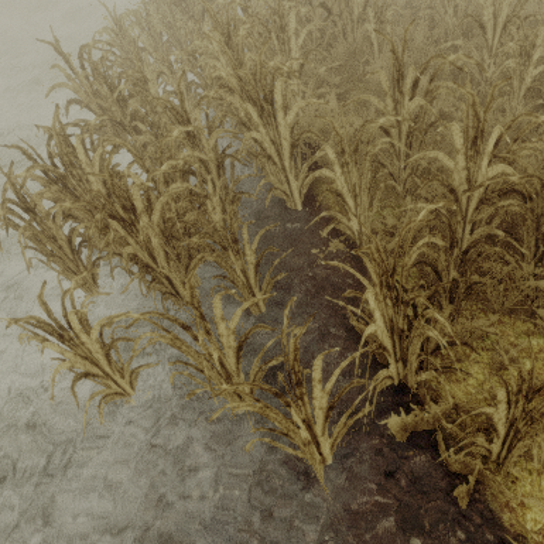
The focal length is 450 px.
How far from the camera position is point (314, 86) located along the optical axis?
220 inches

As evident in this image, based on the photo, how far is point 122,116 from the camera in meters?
5.14

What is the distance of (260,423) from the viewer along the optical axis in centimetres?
380

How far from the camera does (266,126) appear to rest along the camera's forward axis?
4.05 m

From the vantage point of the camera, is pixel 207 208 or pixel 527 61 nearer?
pixel 207 208

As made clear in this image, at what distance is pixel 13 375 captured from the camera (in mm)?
4546

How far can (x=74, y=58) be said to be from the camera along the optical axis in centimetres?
905

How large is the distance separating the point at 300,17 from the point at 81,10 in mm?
8916

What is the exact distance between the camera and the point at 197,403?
399 cm

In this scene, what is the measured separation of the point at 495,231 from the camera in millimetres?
3423

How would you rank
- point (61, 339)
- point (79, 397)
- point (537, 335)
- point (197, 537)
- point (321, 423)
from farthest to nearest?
1. point (79, 397)
2. point (537, 335)
3. point (197, 537)
4. point (61, 339)
5. point (321, 423)

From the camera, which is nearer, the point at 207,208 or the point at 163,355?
the point at 207,208

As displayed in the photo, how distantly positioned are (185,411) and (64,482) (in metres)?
1.14

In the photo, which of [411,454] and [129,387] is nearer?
[411,454]

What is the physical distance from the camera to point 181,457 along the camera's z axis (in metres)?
3.78

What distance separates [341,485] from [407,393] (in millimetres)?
809

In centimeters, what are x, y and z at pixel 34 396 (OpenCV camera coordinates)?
(-231, 119, 435)

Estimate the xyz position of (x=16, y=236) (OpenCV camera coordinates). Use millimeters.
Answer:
(-3521, -480, 5811)

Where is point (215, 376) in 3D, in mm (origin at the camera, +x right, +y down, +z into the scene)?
(-426, 723, 3368)

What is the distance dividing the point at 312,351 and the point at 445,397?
1.01 metres

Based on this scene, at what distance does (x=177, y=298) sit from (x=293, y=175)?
5.49 ft

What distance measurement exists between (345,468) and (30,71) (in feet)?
33.2

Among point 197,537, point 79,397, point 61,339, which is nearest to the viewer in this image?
point 61,339
